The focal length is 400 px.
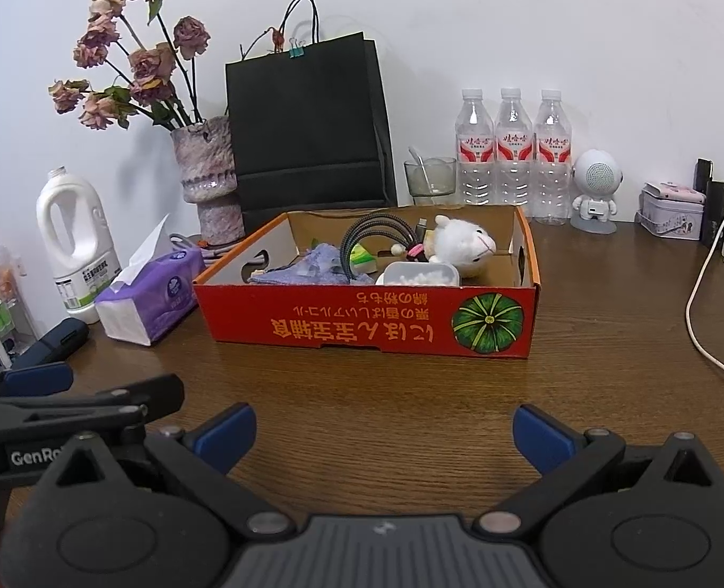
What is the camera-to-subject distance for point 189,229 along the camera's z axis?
0.871m

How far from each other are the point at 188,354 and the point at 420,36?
1.936ft

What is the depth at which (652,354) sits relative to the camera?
0.941 ft

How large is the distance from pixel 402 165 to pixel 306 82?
0.229 meters

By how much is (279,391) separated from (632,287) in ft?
1.349

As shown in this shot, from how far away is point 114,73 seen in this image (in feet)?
2.309

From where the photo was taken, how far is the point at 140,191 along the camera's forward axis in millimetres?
859

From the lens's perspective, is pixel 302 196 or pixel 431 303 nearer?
pixel 431 303

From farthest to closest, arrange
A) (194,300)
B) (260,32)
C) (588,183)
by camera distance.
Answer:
(260,32) > (588,183) > (194,300)

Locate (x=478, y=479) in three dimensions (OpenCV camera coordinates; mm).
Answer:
(73, 117, 222)

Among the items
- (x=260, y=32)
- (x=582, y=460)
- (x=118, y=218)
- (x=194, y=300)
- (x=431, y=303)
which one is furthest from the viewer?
(x=118, y=218)

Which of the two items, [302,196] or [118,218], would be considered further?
[118,218]

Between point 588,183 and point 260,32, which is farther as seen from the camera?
point 260,32

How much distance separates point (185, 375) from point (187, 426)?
0.278 feet

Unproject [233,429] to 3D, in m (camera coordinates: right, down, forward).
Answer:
(-0.040, 0.042, 0.113)

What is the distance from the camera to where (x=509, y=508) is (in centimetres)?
5.7

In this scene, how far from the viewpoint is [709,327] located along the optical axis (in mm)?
299

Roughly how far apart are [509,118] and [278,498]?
0.598 metres

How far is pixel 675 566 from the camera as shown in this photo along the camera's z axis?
32 mm

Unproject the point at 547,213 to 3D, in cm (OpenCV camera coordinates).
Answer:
(30.5, -13.8, 59.5)

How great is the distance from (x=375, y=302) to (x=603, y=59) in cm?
57.1

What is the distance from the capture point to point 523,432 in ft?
0.395

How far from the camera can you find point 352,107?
539 mm
